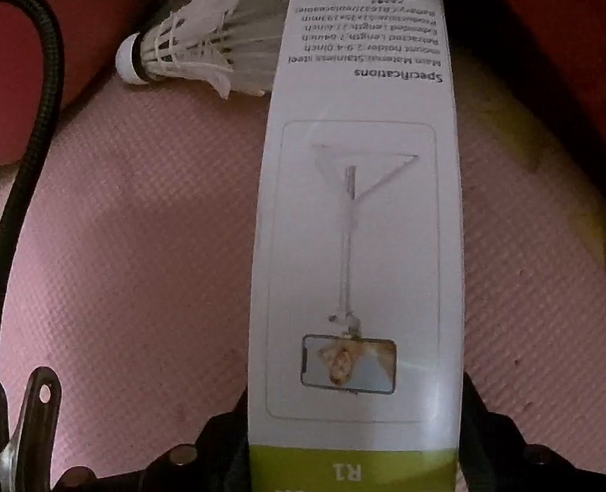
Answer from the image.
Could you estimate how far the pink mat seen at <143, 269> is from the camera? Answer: 0.134 meters
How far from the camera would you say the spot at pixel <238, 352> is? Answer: 0.125 meters
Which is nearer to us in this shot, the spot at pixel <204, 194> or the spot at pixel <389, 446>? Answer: The spot at pixel <389, 446>
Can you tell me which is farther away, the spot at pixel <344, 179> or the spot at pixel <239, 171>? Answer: The spot at pixel <239, 171>
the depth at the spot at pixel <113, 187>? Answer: 0.143 meters
